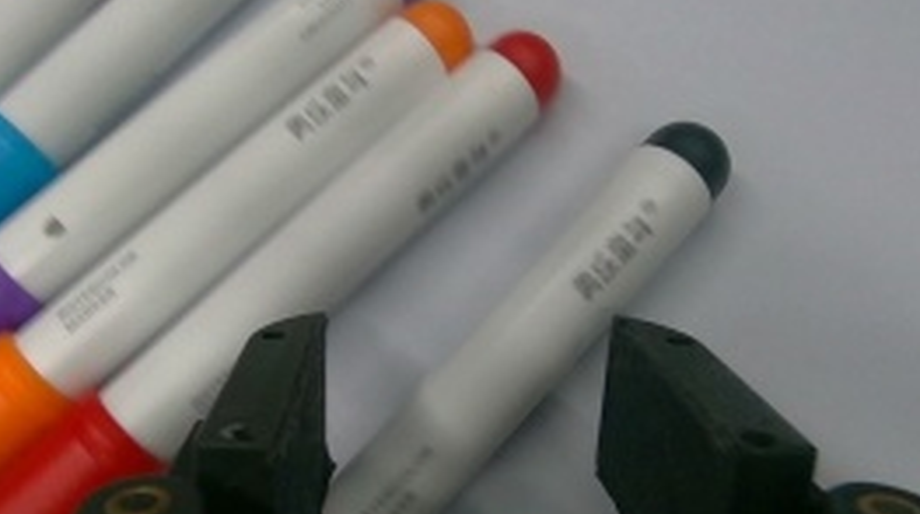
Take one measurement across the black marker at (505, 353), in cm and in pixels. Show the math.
True span ≈ 1.4 cm
Endpoints: (480, 330), (548, 391)
Span in pixels = sqrt((548 - 480)^2 + (391 - 330)^2) = 91 px
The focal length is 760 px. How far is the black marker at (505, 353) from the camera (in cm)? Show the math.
Distance = focal length * true span / span in pixels = 760 * 1.4 / 91 = 11.7 cm
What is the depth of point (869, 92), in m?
0.131
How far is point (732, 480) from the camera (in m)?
0.067
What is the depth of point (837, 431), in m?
0.115
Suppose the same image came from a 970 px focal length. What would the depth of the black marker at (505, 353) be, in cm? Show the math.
Distance = focal length * true span / span in pixels = 970 * 1.4 / 91 = 14.9 cm
